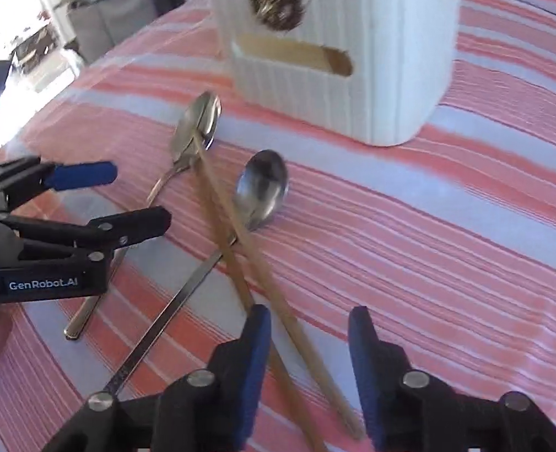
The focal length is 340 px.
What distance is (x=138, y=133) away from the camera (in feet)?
0.922

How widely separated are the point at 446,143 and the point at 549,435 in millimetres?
198

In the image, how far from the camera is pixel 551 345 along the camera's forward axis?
0.117 m

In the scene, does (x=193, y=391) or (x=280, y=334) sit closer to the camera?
(x=193, y=391)

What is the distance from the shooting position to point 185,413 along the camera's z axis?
0.217 feet

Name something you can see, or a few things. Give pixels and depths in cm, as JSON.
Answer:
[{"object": "large steel spoon", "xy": [196, 124], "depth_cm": 24.2}, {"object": "white ribbed utensil holder", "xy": [370, 53], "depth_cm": 15.9}, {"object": "smaller spoon", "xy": [262, 188], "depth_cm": 19.0}]

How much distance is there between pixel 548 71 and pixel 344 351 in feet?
1.099

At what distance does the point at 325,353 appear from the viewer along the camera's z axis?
0.145 meters

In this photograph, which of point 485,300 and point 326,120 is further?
point 326,120

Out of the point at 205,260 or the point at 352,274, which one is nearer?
the point at 352,274

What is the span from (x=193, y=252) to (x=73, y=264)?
76mm

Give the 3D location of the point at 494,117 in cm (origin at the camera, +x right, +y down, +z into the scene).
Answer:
(16.2, -8.4, 20.9)

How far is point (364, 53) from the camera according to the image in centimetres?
16.0

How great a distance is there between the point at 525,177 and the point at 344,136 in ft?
0.417

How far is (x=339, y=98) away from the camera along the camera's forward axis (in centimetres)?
19.9

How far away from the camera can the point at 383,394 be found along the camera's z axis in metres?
0.073

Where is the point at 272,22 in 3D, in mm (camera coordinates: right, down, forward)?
(-6, -124, 180)

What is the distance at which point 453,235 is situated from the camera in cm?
16.5
